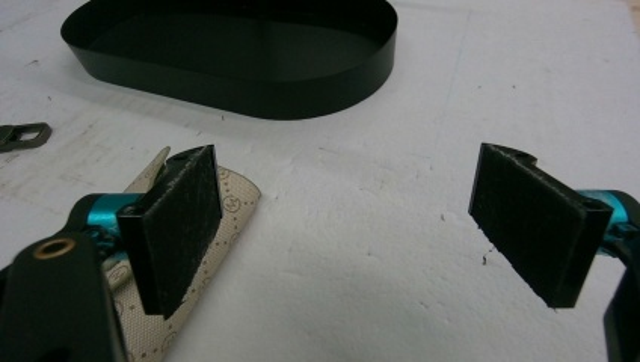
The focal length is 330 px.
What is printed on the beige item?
small dots and circular logos

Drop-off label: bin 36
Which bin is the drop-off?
bin 36

the depth at the pouch @ x=233, y=204 in cm?
15.4 cm

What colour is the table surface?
White

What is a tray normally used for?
holding or carrying things

